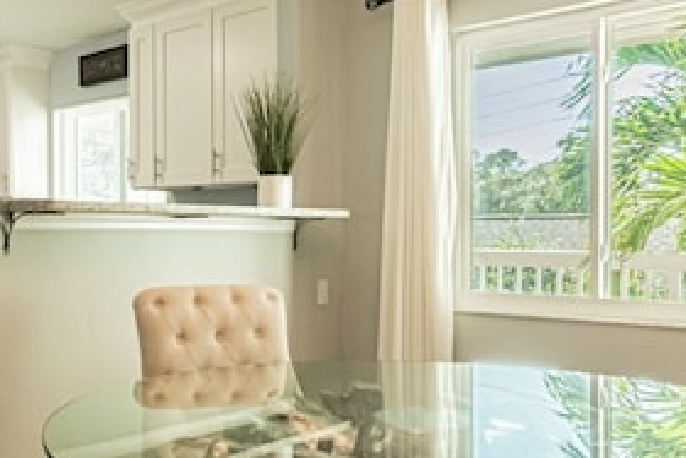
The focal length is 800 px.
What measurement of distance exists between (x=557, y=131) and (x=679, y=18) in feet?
1.90

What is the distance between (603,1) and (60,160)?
12.3 feet

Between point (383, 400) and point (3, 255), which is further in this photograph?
point (3, 255)

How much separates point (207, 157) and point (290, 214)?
0.95 m

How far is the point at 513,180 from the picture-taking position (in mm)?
3668

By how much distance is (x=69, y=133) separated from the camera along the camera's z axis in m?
5.57

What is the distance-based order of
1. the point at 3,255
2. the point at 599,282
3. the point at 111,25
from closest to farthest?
the point at 3,255 → the point at 599,282 → the point at 111,25

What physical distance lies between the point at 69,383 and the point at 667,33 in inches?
103

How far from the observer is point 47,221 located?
2716mm

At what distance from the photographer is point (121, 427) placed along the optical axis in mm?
1704

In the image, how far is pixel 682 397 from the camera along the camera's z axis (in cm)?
229

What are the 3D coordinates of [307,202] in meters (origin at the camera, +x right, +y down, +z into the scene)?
(-0.18, -0.13, 3.86)

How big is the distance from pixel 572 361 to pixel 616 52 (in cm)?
124

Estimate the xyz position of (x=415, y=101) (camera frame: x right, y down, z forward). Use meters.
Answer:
(0.29, -0.54, 3.59)

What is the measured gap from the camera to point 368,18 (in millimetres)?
3970

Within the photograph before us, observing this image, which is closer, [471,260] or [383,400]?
[383,400]

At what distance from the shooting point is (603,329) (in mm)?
3360

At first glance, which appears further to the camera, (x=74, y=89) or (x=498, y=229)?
(x=74, y=89)

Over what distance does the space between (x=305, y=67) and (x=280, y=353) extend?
159 cm

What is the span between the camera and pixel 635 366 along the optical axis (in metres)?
3.28

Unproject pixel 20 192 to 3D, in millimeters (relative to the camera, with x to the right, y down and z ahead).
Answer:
(-2286, -267, 5382)

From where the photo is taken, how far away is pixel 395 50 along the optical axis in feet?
12.0

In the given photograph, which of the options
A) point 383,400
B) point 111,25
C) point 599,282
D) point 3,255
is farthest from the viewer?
point 111,25
